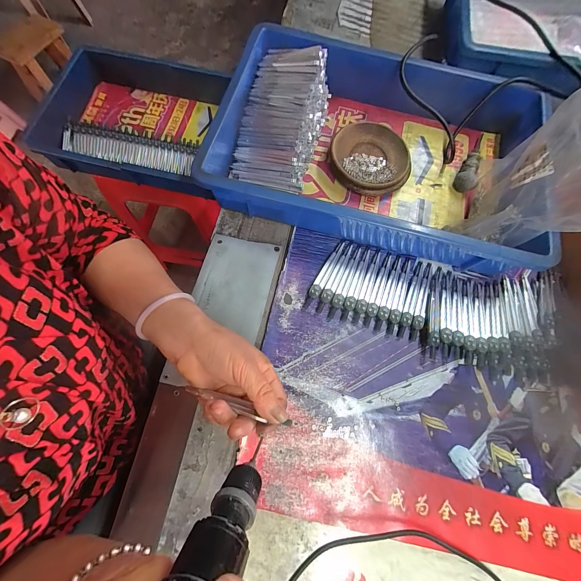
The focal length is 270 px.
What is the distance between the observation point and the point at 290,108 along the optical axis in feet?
1.174

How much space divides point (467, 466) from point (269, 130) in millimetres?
477

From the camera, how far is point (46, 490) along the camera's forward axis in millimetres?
198

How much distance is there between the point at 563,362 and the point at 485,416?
12.4 centimetres

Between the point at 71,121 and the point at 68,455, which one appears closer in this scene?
the point at 68,455

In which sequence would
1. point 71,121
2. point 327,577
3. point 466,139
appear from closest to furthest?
point 327,577, point 466,139, point 71,121

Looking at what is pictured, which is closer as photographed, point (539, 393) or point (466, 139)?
point (539, 393)

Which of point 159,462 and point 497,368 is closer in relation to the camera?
point 159,462

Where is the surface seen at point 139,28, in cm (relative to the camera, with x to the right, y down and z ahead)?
(-70.4, -122.4, 126.5)

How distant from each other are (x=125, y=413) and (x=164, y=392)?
0.041 m

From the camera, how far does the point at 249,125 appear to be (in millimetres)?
375

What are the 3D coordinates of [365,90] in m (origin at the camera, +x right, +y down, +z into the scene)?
(0.125, -0.331, 0.447)

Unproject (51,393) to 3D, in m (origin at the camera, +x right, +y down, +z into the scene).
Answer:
(-0.186, 0.080, 0.210)

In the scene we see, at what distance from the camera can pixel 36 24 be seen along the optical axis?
1.022m

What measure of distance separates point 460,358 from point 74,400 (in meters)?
0.407

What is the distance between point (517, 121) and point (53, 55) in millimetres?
1677

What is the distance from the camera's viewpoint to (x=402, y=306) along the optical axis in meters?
0.354

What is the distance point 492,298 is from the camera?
0.362m

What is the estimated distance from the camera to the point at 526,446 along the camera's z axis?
31.3 cm

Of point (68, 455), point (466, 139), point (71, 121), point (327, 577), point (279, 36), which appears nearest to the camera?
point (68, 455)

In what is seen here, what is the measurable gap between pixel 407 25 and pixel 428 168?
327 mm

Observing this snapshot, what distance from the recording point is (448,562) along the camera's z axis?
0.915ft

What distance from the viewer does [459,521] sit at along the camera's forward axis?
0.952ft
